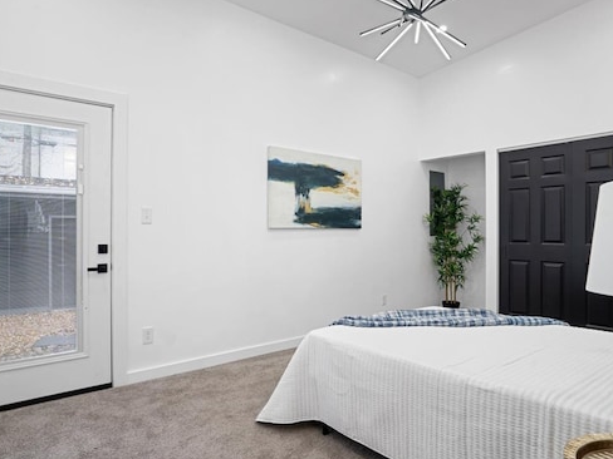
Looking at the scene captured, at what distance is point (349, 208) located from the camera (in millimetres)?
4550

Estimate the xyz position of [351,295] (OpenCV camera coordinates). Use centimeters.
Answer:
(48, 71, 461)

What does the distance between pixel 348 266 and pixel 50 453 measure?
3.15 metres

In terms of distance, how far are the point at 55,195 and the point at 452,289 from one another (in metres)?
4.67

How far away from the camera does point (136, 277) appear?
9.95 feet

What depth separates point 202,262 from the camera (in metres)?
3.41

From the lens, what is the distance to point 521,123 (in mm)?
4355

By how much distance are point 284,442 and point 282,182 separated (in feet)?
7.67

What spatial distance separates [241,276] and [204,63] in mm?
1835

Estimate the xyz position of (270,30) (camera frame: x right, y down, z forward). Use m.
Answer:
(-0.34, -1.86, 3.86)

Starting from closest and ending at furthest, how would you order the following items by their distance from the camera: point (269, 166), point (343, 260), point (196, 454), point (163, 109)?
point (196, 454)
point (163, 109)
point (269, 166)
point (343, 260)

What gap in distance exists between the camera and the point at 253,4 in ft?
11.8

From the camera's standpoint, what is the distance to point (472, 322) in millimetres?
2529

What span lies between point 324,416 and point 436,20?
3.62 metres

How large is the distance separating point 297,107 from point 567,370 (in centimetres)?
315

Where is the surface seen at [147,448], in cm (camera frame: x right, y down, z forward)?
(-81, 112, 212)

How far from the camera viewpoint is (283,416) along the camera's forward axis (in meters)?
2.31

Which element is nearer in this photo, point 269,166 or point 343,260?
point 269,166

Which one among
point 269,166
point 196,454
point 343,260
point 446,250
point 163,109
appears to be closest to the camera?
point 196,454

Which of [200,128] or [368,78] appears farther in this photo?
[368,78]

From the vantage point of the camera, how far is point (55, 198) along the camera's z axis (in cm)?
269

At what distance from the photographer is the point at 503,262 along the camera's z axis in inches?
182

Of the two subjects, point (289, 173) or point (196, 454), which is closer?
point (196, 454)
